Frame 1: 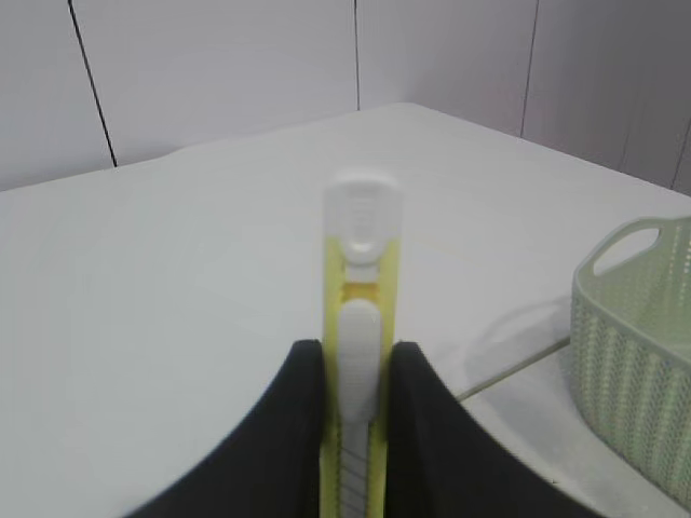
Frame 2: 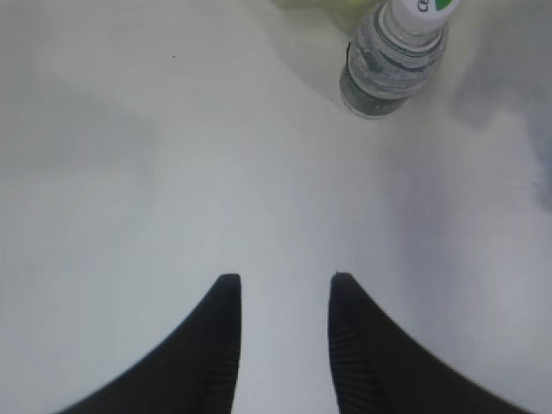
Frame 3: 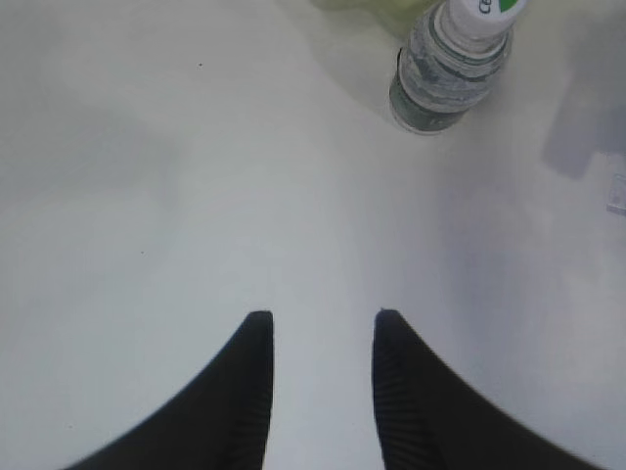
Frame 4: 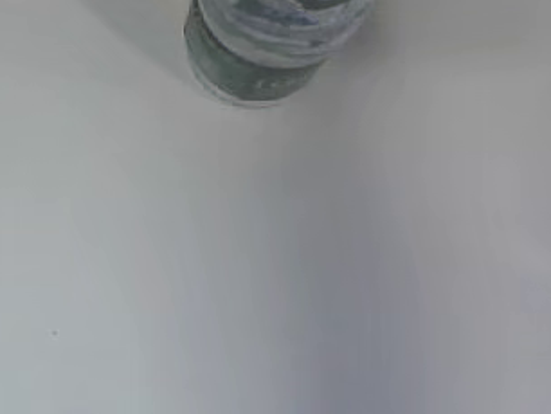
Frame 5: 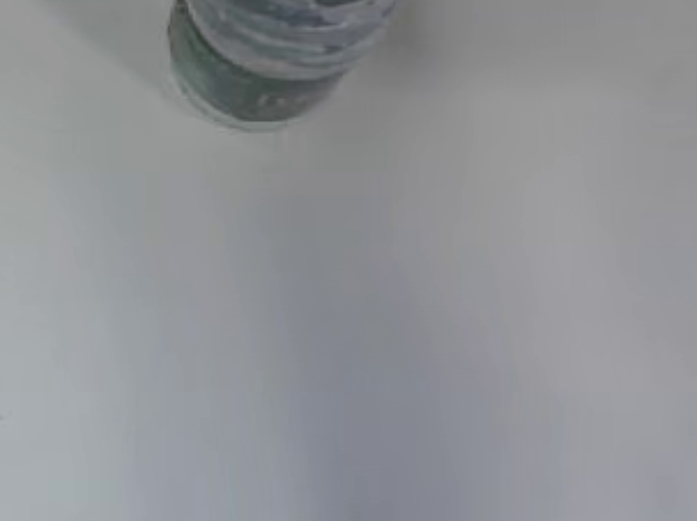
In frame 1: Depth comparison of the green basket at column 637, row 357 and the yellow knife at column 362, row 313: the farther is the green basket.
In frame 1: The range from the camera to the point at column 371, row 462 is 0.112 metres.
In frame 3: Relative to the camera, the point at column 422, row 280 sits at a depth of 0.383 metres.
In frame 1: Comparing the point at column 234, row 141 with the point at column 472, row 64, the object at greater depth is the point at column 472, row 64.
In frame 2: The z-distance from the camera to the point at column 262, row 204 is 0.392 metres.
